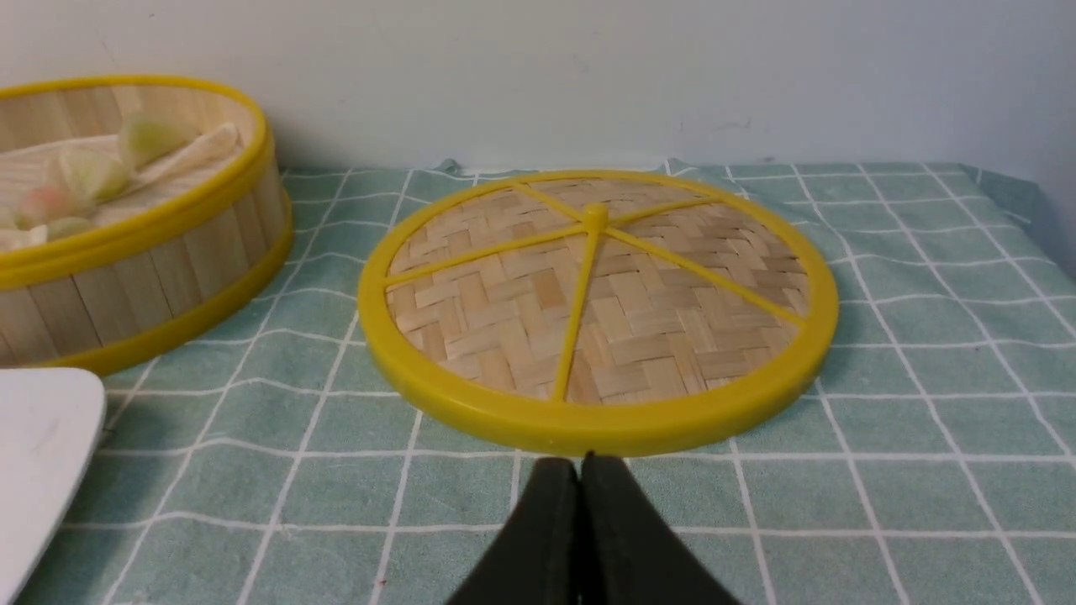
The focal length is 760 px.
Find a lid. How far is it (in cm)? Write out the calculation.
Pixel: (607, 292)
Edge pixels: (361, 313), (836, 313)
Size in the image = 836 − 361 = 475 px
Real size ≈ 22.3 cm
Depth = focal length × real size / size in the image = 760 × 22.3 / 475 = 35.7 cm
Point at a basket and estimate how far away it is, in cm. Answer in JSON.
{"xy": [113, 292], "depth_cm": 35.0}
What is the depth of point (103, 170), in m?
0.423
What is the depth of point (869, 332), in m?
0.370
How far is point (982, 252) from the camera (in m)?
0.431
